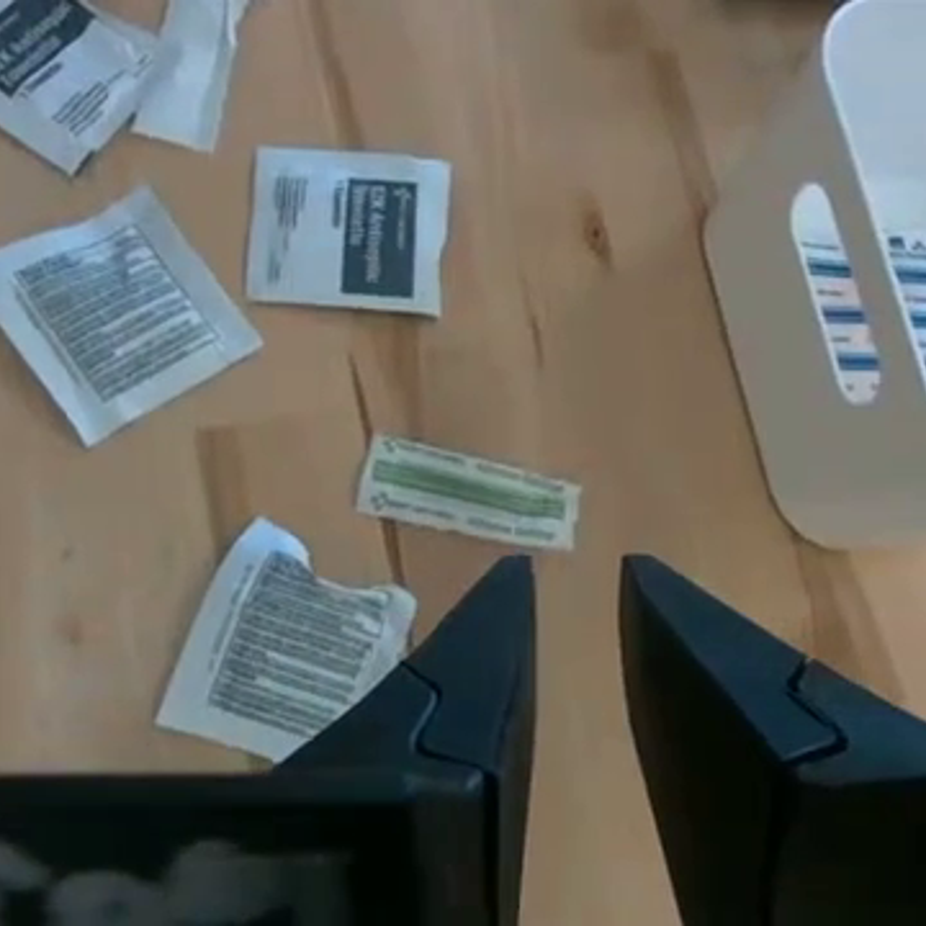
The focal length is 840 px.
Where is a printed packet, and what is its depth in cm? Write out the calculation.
Location: (284, 646)
Edges: (242, 750), (327, 579)
Apparent size = √((327 − 242)² + (750 − 579)²) = 191 px
Physical size ≈ 4.6 cm
Depth = focal length × physical size ÷ apparent size = 840 × 4.6 ÷ 191 = 20.2 cm
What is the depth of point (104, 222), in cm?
22.7
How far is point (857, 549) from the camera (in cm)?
24.9
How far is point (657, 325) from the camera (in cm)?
26.3
